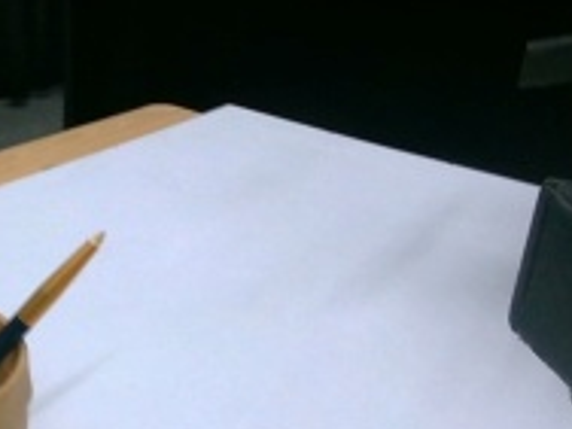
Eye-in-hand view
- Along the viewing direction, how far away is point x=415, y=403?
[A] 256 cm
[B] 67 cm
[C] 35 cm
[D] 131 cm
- [C]
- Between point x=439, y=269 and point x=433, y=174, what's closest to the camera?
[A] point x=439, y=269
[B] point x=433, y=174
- [A]
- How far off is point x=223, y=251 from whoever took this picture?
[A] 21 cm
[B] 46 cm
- [B]
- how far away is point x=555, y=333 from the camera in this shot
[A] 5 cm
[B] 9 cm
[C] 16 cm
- [B]
